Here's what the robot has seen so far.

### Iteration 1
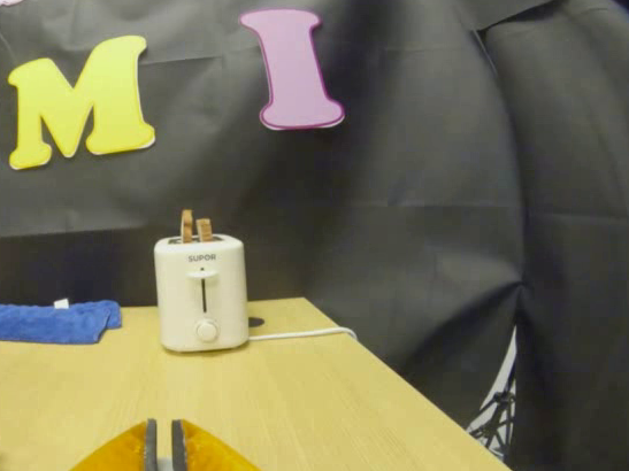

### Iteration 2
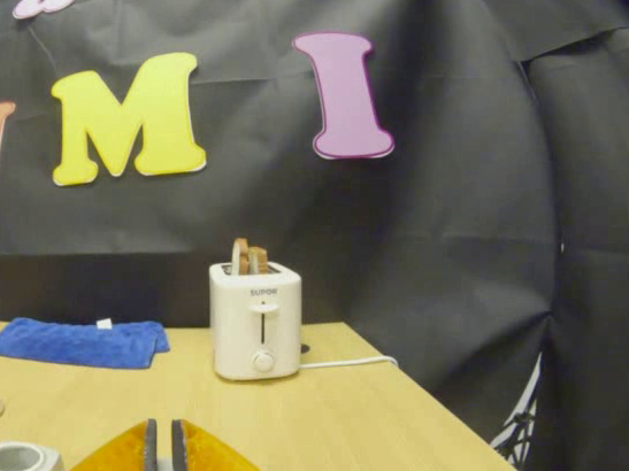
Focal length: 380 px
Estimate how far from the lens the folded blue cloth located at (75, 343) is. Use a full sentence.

The folded blue cloth located at (75, 343) is at a depth of 54.7 cm.

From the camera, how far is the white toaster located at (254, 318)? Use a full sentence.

Looking through the camera, the white toaster located at (254, 318) is about 50.0 cm away.

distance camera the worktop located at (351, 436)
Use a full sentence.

The estimated depth of the worktop located at (351, 436) from the camera is 35.4 cm.

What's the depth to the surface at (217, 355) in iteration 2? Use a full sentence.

Measured from the camera, the surface at (217, 355) in iteration 2 is 51.6 cm away.

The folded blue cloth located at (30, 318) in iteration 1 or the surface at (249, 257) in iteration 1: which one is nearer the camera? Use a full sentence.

Of the surface at (249, 257) in iteration 1 and the folded blue cloth located at (30, 318) in iteration 1, the one nearer the lens is the folded blue cloth located at (30, 318) in iteration 1.

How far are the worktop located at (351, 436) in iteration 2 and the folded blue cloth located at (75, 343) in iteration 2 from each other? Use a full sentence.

The actual distance between the worktop located at (351, 436) in iteration 2 and the folded blue cloth located at (75, 343) in iteration 2 is close to 51.3 cm.

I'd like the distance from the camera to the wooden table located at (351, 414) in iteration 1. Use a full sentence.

As far as I can tell, the wooden table located at (351, 414) in iteration 1 is 32.2 cm from the camera.

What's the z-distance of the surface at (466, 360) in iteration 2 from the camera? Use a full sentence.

In camera coordinates, the surface at (466, 360) in iteration 2 has a depth of 79.0 cm.

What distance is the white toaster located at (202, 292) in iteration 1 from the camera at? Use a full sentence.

From the lens, the white toaster located at (202, 292) in iteration 1 is about 48.3 cm away.

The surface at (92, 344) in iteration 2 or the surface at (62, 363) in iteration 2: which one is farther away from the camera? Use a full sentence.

Between the surface at (92, 344) in iteration 2 and the surface at (62, 363) in iteration 2, the object deeper in the scene is the surface at (92, 344) in iteration 2.

